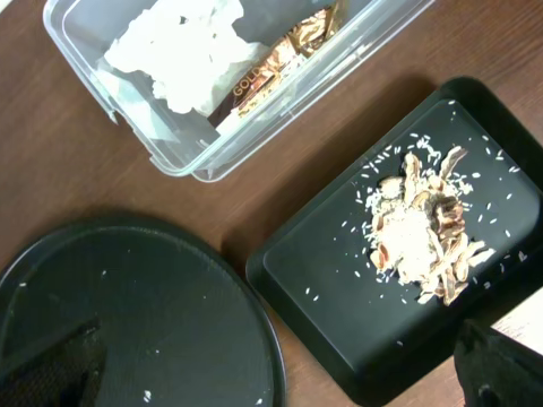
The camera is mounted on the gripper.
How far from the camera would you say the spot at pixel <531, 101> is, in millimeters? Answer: Roughly 336mm from the viewpoint.
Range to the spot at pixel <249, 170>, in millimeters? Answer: About 384mm from the camera.
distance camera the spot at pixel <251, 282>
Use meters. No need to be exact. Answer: About 0.36m from the camera.
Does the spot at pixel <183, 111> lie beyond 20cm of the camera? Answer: Yes.
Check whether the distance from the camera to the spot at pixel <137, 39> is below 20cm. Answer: No.
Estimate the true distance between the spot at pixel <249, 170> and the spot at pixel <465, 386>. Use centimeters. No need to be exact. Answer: ~31cm
